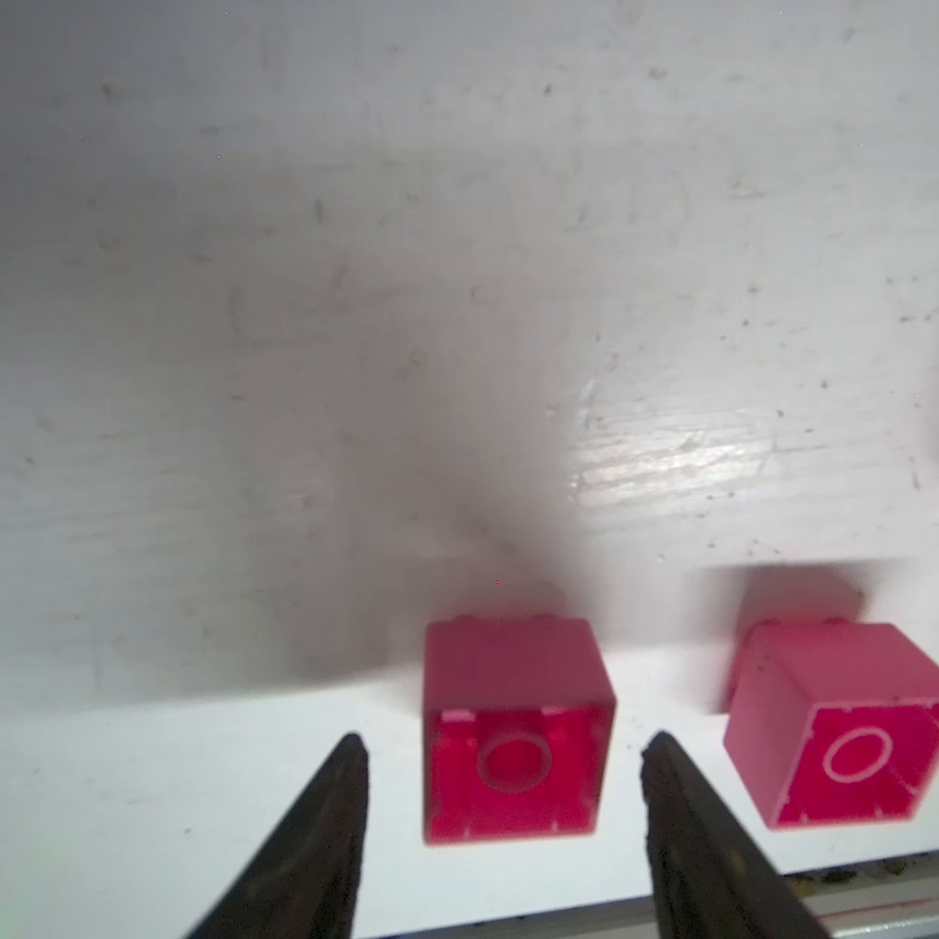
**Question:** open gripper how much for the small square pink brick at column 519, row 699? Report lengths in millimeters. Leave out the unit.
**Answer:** 32

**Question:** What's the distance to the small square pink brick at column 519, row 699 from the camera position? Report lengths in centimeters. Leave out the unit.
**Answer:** 9.0

